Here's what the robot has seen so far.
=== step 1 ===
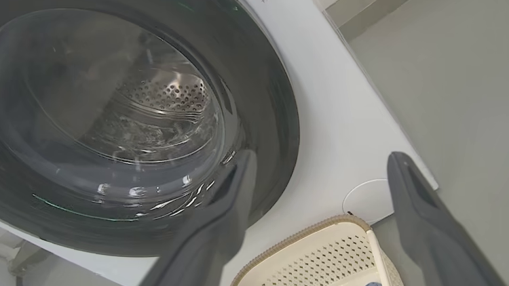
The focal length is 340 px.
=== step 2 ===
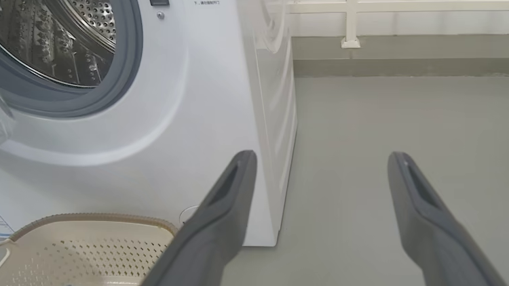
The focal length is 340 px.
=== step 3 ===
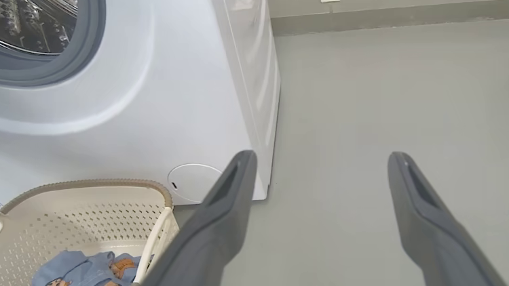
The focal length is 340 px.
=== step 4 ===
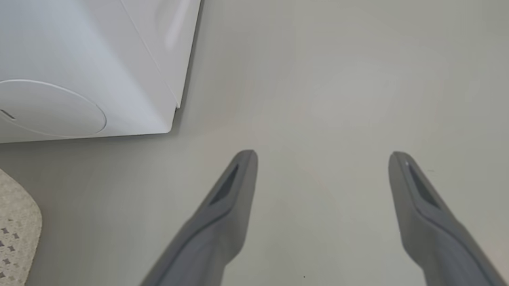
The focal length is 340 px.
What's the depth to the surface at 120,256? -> approximately 0.362 metres
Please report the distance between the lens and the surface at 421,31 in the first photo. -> approximately 0.829 metres
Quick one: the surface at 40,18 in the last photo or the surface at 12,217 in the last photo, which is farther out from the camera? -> the surface at 12,217 in the last photo
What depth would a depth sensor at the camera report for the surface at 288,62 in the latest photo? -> approximately 0.447 metres
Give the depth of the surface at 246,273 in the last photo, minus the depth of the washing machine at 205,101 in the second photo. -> -0.102 metres
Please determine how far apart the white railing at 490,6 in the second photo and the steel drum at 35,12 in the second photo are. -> approximately 1.197 metres
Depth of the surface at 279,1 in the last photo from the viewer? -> approximately 0.510 metres
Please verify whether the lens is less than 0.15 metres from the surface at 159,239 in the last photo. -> no
